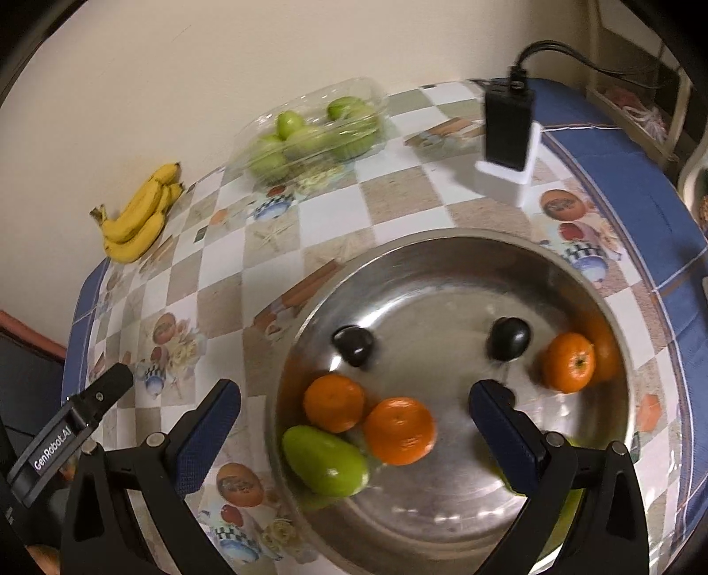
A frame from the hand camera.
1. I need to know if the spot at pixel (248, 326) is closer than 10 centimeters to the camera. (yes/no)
no
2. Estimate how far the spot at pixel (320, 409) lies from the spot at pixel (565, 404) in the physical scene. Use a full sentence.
The actual distance between the spot at pixel (565, 404) and the spot at pixel (320, 409) is close to 16.0 centimeters.
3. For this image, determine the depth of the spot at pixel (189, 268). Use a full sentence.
From the viewpoint of this photo, the spot at pixel (189, 268) is 29.0 centimeters away.
